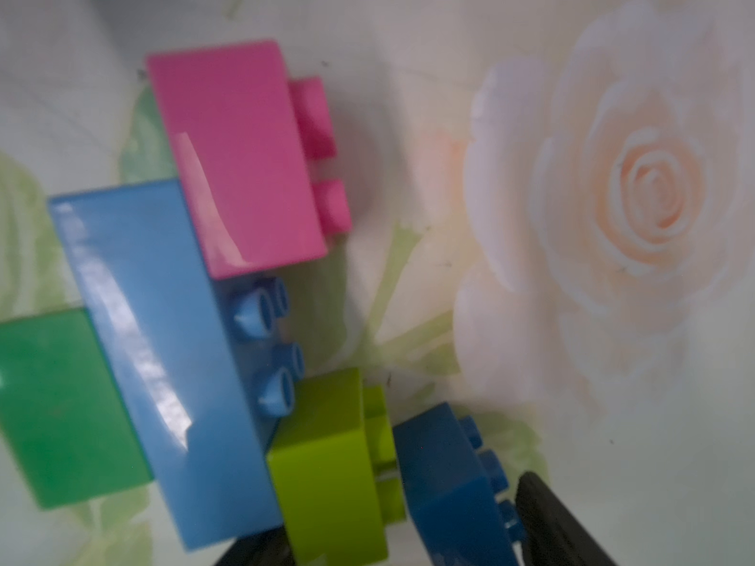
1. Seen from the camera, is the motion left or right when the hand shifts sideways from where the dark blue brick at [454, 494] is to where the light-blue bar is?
Left
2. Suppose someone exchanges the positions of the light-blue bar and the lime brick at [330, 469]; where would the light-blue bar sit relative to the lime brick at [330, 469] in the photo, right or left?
Right
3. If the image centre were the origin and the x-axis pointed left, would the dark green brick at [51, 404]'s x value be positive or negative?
Positive
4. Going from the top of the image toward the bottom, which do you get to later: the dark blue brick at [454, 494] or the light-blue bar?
The dark blue brick
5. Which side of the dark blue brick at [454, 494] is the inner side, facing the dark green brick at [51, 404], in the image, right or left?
Left
